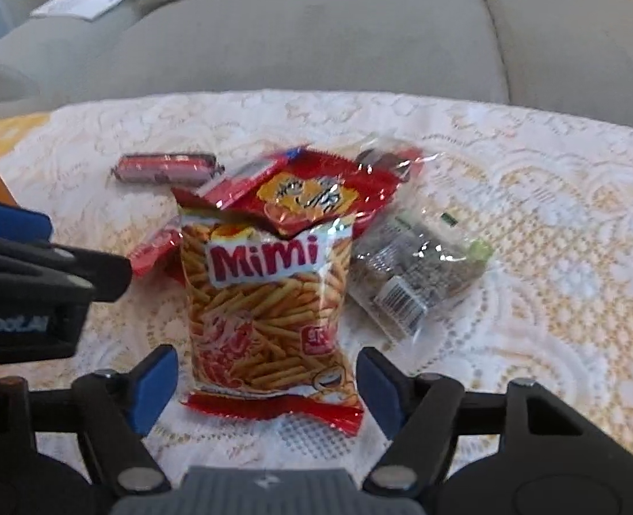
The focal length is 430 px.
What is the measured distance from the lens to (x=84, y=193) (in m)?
0.315

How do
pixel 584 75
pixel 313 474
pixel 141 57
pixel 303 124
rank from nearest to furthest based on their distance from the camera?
pixel 313 474 → pixel 303 124 → pixel 584 75 → pixel 141 57

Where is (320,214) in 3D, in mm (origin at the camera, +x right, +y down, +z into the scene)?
(2, -22, 217)

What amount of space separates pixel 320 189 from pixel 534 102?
0.284 metres

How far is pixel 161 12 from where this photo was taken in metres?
0.700

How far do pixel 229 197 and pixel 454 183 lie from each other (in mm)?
144

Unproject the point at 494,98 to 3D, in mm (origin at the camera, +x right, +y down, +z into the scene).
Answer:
(182, -157, 387)

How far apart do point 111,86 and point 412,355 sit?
51.2 cm

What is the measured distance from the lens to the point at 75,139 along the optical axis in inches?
15.32

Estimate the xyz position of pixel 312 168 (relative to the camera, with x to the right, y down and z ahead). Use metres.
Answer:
(-0.002, -0.052, 0.249)

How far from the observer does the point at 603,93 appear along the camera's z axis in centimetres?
35.1

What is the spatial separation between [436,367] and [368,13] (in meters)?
0.497

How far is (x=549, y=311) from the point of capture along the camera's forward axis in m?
0.198

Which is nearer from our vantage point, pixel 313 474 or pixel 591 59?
pixel 313 474

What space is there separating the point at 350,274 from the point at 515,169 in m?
0.157

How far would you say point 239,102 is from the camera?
37.8 cm

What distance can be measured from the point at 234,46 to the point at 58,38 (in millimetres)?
465

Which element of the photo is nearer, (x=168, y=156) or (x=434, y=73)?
(x=168, y=156)

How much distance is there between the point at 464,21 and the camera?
0.494m

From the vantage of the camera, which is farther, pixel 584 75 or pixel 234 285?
pixel 584 75

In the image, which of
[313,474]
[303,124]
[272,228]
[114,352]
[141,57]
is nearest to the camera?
[313,474]

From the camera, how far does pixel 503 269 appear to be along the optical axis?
21.9 centimetres

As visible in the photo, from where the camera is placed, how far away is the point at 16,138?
1.427ft
